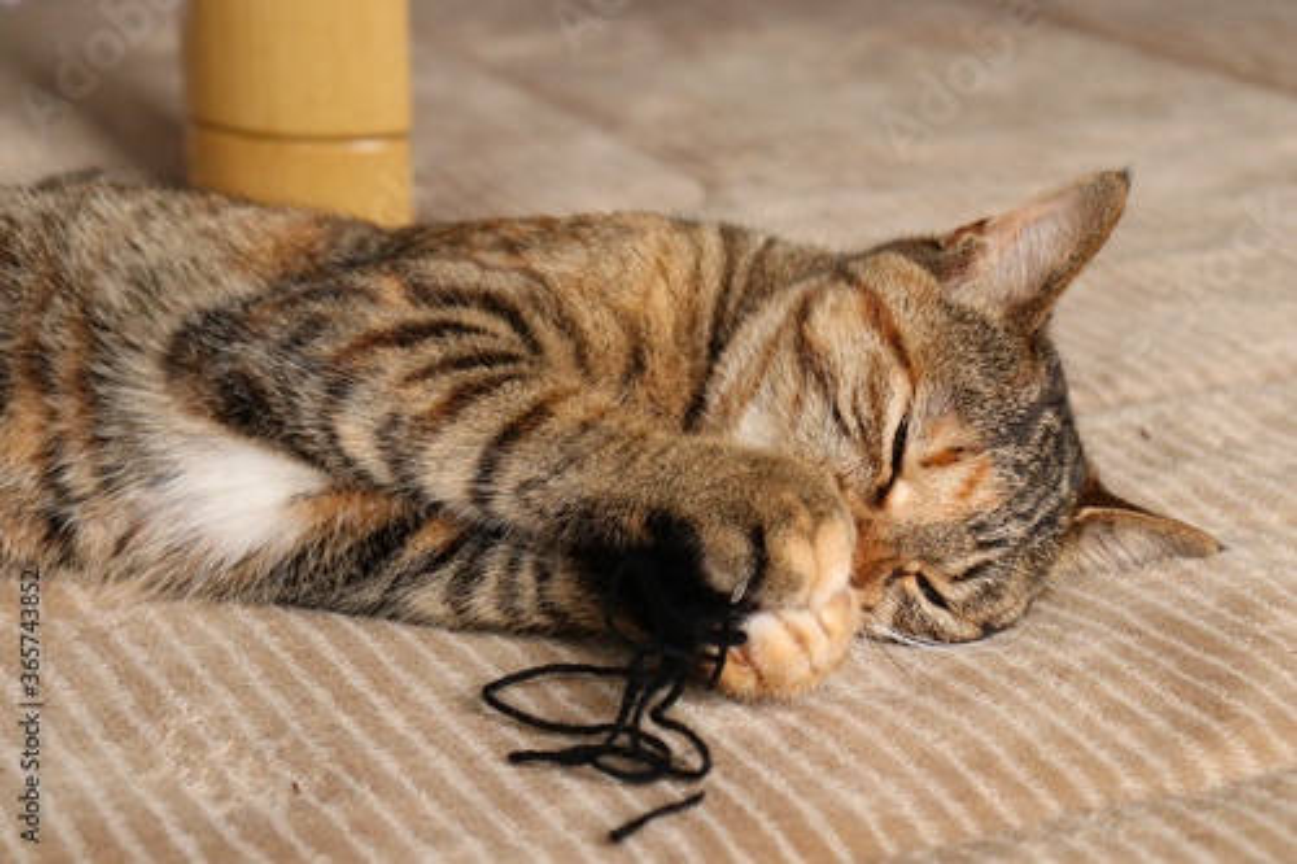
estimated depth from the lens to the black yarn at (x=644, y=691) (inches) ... 23.9
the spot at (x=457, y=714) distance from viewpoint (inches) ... 24.2
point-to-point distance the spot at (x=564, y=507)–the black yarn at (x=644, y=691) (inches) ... 2.3
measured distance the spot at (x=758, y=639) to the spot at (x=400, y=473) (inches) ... 4.1
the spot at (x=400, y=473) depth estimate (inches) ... 25.9
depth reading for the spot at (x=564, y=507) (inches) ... 25.2
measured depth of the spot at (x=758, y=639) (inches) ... 24.3
